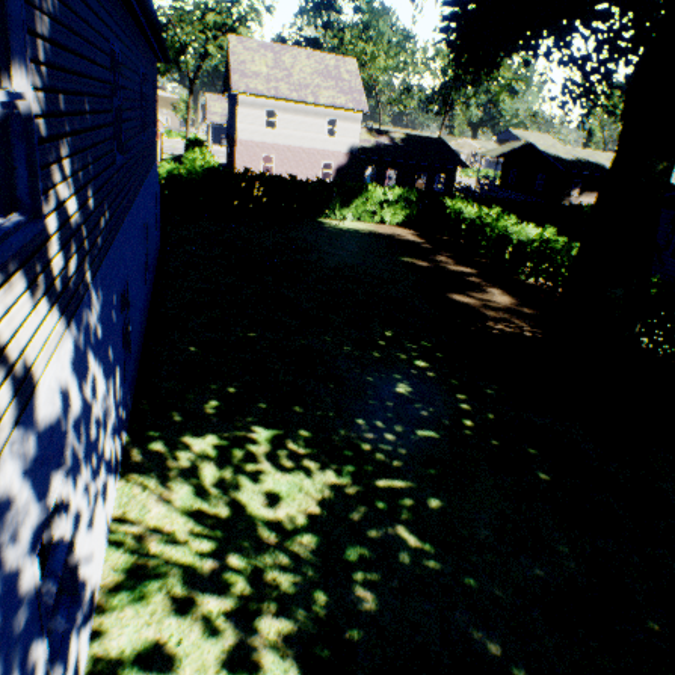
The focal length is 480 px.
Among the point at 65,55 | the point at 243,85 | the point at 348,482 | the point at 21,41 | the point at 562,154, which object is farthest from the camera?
the point at 562,154

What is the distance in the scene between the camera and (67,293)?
4.17 metres

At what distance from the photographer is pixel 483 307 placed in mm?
17259

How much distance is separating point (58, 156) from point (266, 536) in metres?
5.32

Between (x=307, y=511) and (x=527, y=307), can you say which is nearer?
(x=307, y=511)

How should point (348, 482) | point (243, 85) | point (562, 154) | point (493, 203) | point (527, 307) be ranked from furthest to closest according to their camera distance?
1. point (562, 154)
2. point (243, 85)
3. point (493, 203)
4. point (527, 307)
5. point (348, 482)

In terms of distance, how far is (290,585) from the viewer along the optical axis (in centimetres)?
627

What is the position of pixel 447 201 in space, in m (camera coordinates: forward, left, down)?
(28.29, -6.70, -8.24)

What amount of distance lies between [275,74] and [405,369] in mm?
35137

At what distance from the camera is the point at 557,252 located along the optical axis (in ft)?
62.1

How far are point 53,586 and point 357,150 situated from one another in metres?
41.4

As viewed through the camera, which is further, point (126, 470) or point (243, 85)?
point (243, 85)

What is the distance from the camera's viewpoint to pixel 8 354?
2815mm

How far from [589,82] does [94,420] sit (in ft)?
53.3

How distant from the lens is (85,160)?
4.83 metres

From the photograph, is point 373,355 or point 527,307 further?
point 527,307

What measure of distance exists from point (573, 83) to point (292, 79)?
29819 millimetres

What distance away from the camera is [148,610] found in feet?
19.1

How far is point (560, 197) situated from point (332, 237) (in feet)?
114

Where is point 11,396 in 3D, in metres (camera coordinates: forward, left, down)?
(2.88, 1.84, 0.32)

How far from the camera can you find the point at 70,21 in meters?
4.11

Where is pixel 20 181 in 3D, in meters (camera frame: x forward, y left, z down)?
(3.20, 2.05, -1.02)

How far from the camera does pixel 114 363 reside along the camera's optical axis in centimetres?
701
